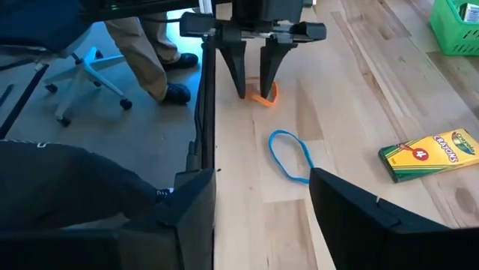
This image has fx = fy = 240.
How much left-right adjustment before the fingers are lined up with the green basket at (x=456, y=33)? About 27.4 cm right.
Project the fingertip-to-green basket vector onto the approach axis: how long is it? Roughly 25.4 cm ahead of the tips.
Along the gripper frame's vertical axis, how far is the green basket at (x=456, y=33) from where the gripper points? Go 7.0 cm up.
